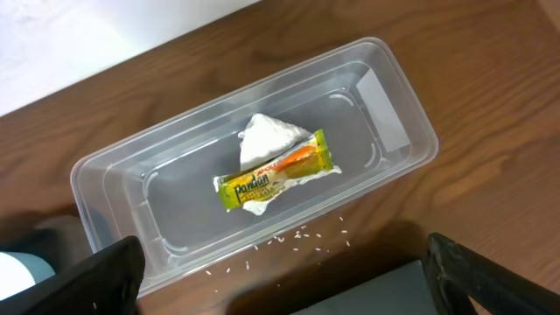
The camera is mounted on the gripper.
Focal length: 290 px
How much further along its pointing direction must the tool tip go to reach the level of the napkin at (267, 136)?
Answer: 22.2 centimeters in the pointing direction.
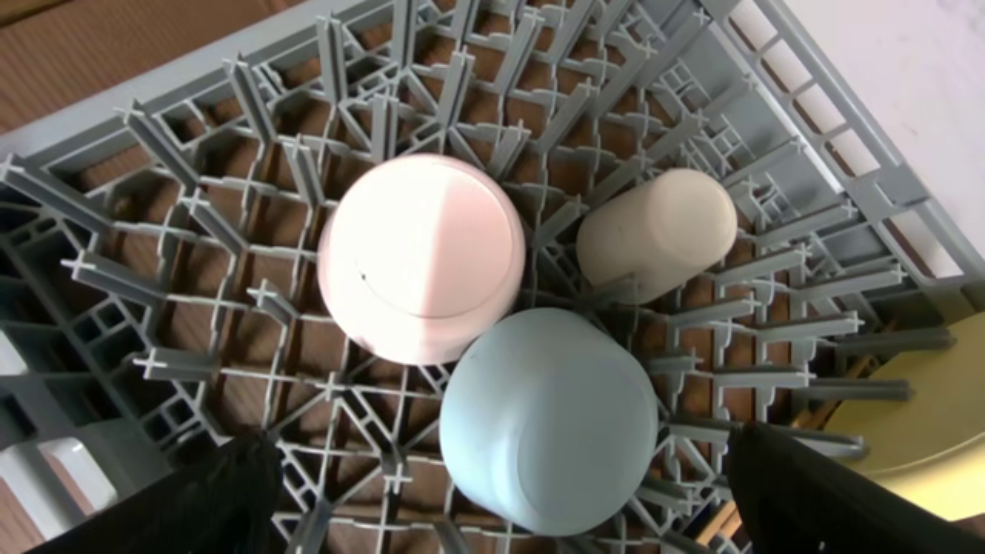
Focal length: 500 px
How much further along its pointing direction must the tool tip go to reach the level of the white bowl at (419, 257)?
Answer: 15.6 centimeters in the pointing direction.
